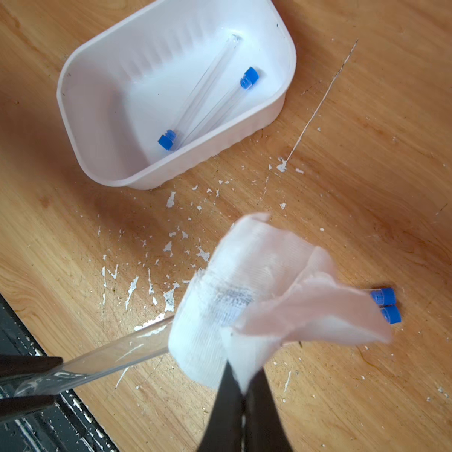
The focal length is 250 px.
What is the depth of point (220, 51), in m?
0.329
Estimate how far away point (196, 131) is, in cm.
31.8
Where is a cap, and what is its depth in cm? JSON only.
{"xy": [384, 295], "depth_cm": 25.5}
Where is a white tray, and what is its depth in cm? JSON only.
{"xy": [130, 76], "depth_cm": 33.0}
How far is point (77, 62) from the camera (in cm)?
28.4
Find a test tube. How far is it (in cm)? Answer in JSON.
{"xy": [175, 135], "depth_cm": 31.7}
